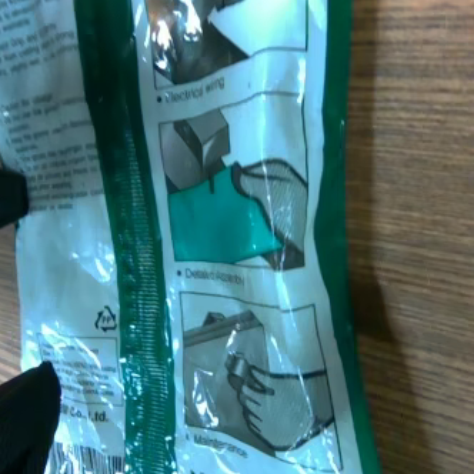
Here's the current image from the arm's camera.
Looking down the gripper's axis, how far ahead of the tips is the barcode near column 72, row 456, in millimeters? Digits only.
36

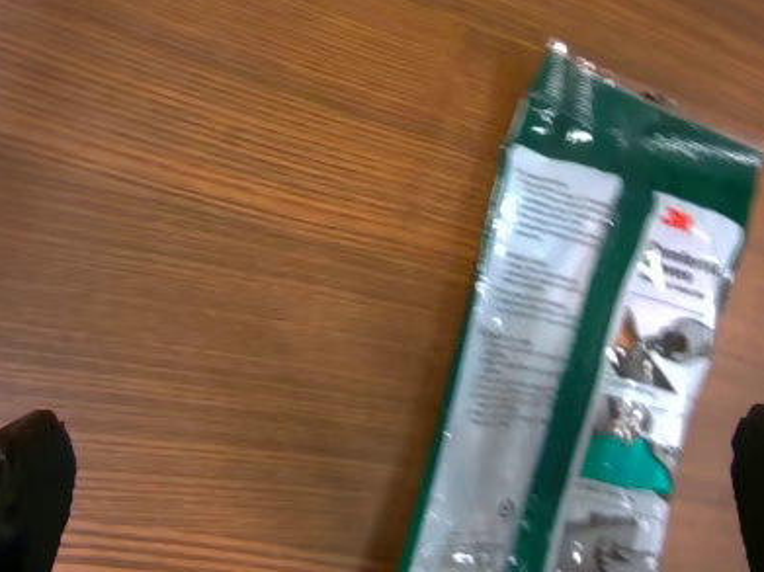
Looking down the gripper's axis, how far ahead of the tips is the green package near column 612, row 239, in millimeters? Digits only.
174

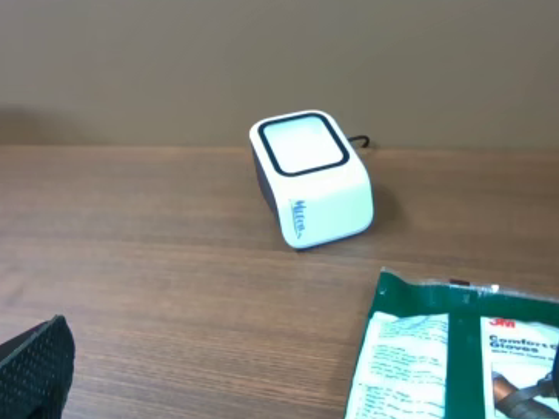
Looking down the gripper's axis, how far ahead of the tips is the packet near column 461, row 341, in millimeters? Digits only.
161

